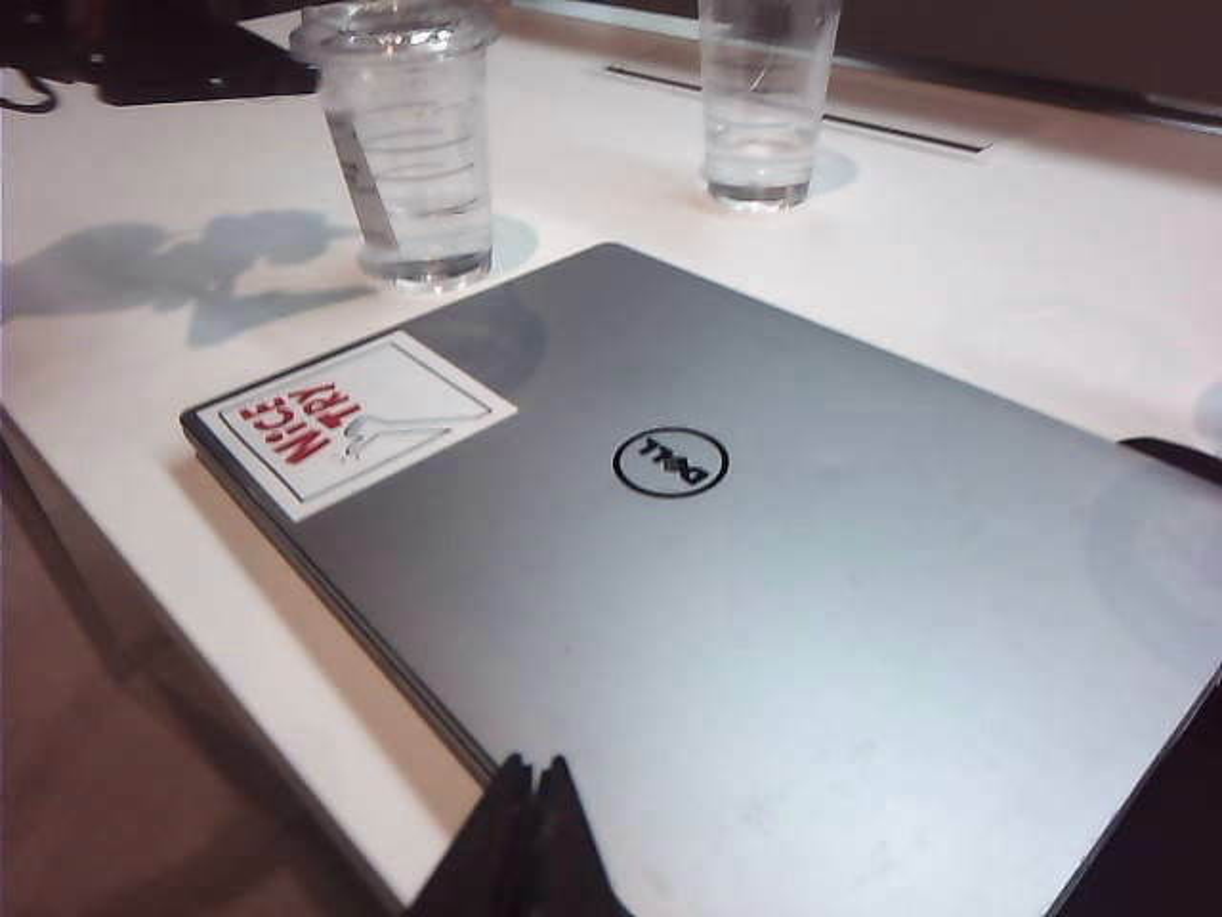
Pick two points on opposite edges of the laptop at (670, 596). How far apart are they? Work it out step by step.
Physical size ~ 32.7 cm
Endpoints: (196, 407), (1137, 784)
Size in the image = sqrt((1137 - 196)**2 + (784 - 407)**2) = 1014 px
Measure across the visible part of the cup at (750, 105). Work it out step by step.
Physical size ~ 7.0 cm
Endpoints: (703, 105), (823, 105)
Size in the image = 823 - 703 = 120 px
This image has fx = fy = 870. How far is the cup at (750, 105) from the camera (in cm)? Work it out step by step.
Depth = focal length * physical size / size in the image = 870 * 7.0 / 120 = 50.8 cm
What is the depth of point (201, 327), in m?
0.431
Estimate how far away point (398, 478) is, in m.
0.296
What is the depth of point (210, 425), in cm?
32.8
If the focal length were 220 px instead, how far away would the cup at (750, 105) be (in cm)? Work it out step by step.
Depth = focal length * physical size / size in the image = 220 * 7.0 / 120 = 12.8 cm
